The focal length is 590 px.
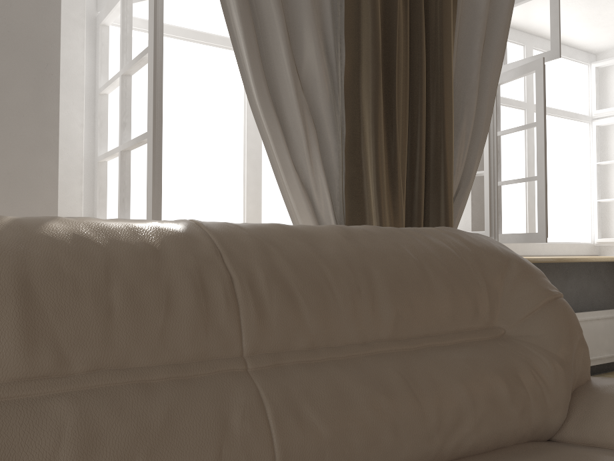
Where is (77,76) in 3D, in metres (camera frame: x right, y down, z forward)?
(-0.88, -0.59, 2.24)

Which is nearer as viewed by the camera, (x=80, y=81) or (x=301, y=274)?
(x=301, y=274)

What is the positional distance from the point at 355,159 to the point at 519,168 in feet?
7.77

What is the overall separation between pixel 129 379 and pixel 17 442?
162 millimetres

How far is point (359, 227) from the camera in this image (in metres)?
1.34

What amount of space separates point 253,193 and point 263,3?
106cm

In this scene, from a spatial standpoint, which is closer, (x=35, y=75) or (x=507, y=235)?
(x=35, y=75)

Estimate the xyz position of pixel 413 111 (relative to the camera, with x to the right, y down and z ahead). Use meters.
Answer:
(0.39, -0.43, 2.16)

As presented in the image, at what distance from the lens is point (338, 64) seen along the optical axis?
2.05 metres

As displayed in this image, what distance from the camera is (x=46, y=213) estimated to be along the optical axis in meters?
1.82

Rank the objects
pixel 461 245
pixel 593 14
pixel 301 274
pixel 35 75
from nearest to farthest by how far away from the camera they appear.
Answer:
pixel 301 274 < pixel 461 245 < pixel 35 75 < pixel 593 14

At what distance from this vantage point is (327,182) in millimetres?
2053

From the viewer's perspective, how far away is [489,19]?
2.53 meters

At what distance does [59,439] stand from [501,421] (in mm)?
786

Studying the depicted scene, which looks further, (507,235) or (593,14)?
(593,14)

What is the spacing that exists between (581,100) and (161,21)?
11.8 feet

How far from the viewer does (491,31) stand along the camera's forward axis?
2.51 metres

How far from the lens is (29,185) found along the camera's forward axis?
1.80m

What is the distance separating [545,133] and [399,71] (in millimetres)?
1172

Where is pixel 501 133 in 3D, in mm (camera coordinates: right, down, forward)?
(1041, -523, 3194)

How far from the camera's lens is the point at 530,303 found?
1.31 meters

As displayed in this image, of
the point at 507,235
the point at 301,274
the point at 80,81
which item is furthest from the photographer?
the point at 507,235

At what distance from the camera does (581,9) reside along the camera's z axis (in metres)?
3.62
